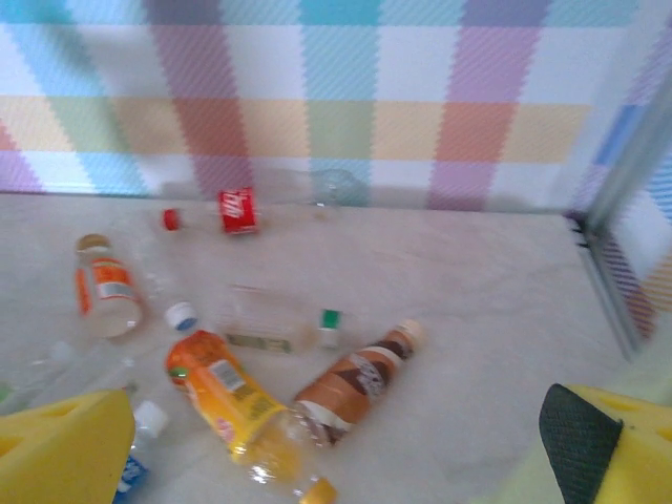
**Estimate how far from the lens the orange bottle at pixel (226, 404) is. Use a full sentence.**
Measured from the camera, the orange bottle at pixel (226, 404) is 36.7 centimeters away.

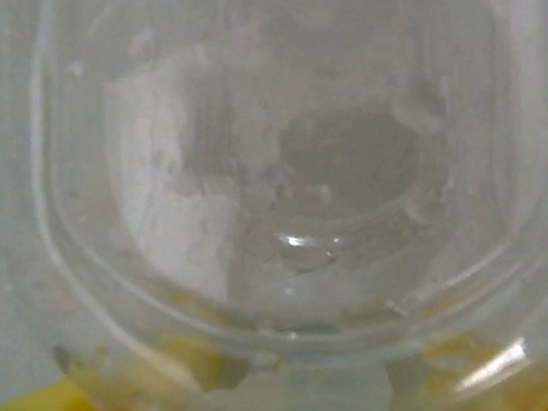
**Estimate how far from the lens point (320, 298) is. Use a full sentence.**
Measured from the camera, point (320, 298) is 9.4 centimeters away.

